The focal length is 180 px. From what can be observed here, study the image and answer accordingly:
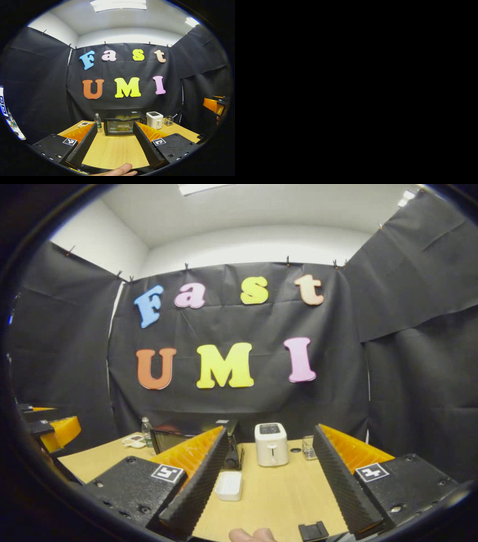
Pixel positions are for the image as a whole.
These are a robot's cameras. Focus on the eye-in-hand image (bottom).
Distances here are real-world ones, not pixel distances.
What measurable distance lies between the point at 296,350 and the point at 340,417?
22.09 inches

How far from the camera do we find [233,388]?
3.507 ft

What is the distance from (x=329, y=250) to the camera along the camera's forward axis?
144.2 centimetres

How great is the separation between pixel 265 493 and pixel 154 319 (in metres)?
1.297

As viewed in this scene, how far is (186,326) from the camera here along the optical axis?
1.167 m

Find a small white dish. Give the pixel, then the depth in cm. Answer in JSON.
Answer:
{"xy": [229, 485], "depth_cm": 43.0}

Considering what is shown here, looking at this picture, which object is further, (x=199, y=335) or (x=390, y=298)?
(x=199, y=335)

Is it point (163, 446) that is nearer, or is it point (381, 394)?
point (163, 446)

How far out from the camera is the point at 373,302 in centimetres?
78.1

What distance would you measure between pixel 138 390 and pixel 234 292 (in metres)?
1.016

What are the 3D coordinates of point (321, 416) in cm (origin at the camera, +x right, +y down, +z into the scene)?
(49.4, 37.4, 95.0)

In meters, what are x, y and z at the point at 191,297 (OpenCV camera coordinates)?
(-0.356, -0.523, 1.167)

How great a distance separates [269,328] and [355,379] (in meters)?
0.673

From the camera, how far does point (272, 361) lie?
1.055 metres

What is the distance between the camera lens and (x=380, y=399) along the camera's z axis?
0.763 m

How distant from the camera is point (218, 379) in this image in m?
1.091

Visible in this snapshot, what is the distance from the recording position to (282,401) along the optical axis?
1.000 m

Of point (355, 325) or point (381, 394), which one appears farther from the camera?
point (355, 325)
